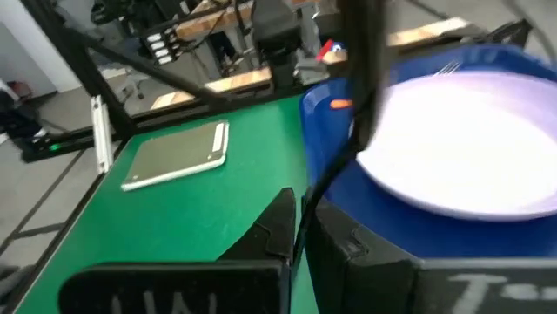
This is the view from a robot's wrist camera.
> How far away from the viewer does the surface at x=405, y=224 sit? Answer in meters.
About 0.286 meters from the camera.
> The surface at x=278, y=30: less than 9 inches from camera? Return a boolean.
False
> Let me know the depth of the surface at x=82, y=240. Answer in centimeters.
Maybe 40.3 centimeters.
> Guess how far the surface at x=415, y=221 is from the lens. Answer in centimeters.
I'd estimate 28.6 centimeters.
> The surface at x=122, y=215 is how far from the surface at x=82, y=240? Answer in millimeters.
~61 millimeters
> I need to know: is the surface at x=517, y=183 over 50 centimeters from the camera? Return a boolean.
False
